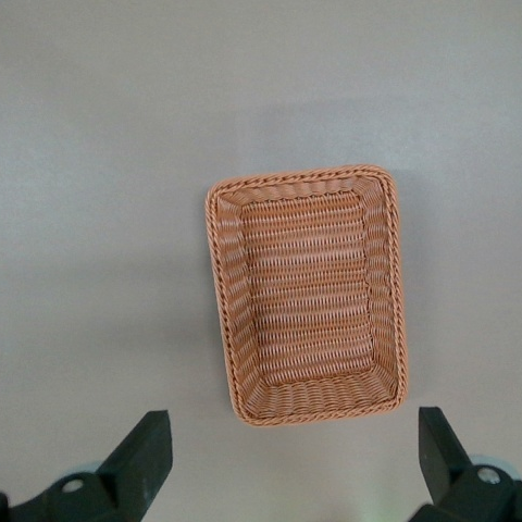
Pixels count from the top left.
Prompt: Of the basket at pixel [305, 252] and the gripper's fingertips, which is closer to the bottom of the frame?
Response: The gripper's fingertips are nearer the bottom of the frame than the basket at pixel [305, 252].

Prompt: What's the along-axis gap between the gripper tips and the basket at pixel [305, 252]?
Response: 17.6 inches along the approach axis.

